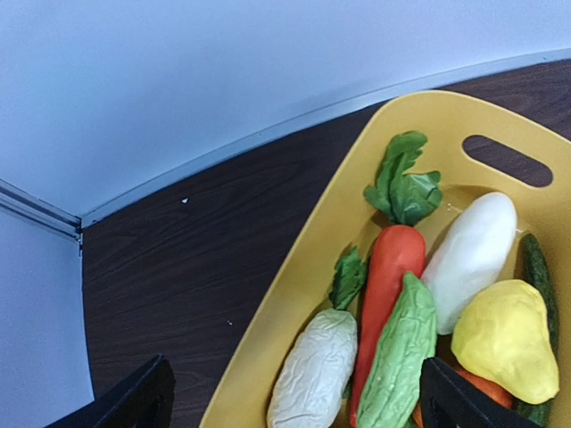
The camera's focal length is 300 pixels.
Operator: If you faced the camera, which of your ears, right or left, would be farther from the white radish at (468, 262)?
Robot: right
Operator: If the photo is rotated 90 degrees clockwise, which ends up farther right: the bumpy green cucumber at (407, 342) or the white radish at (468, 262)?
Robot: the white radish
